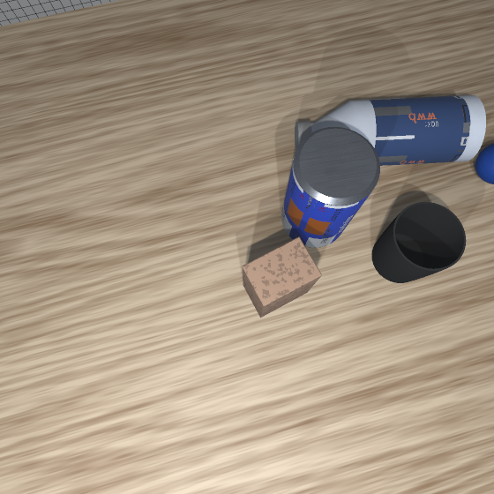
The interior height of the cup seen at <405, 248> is 72 millimeters.
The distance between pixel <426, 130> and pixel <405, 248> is 115 millimeters.
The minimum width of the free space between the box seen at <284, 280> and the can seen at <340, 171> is 20 millimeters.
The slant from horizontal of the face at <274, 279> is 0°.
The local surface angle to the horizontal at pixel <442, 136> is 41°.
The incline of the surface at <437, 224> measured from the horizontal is 88°.
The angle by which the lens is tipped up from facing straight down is 16°.
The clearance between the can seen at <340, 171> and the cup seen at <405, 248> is 31 millimeters.
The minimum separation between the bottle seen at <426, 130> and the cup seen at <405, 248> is 62 millimeters.
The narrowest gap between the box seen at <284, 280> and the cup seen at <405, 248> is 70 millimeters.
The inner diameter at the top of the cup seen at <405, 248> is 57 millimeters.
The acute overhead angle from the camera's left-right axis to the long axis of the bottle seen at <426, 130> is 3°.
